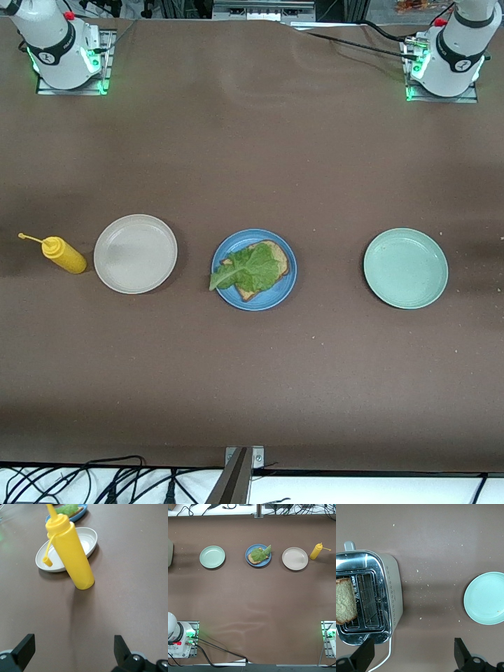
Prompt: the bread slice at pixel column 341, row 600 further from lens than point column 475, row 510
Return a boolean.
Response: false

Prompt: Compare the depth of point column 431, row 626 and point column 338, row 626. Which is farther?
Response: point column 431, row 626

Prompt: Estimate the true distance between the bread slice at pixel column 341, row 600 and point column 474, row 547.
Response: 44.0cm

Prompt: Length of the straight line joining point column 475, row 510 and point column 431, row 626?
Response: 44.2cm

Prompt: Length of the straight line joining point column 338, row 626 and point column 368, row 546?
Response: 28.5cm

